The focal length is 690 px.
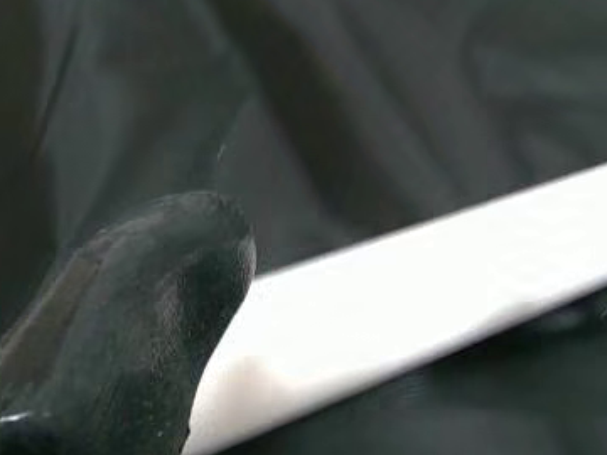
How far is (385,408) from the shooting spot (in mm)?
157

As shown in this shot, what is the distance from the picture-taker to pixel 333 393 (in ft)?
0.51

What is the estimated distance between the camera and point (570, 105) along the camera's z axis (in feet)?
0.67

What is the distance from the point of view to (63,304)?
7.2 centimetres

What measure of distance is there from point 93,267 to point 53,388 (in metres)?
0.02

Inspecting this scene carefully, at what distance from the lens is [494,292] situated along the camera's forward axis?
0.528 feet

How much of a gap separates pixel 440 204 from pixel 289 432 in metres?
0.07

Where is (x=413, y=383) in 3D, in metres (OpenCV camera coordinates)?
(0.025, 0.035, 0.158)

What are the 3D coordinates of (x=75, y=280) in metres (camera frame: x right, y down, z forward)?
(-0.023, 0.005, 0.075)

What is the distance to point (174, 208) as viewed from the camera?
0.09 m

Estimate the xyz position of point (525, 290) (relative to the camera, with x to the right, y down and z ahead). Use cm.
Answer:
(5.3, 1.5, 16.1)

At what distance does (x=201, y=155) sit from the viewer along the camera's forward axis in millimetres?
216

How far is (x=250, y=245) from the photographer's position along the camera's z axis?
101mm

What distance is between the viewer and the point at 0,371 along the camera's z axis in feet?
0.22
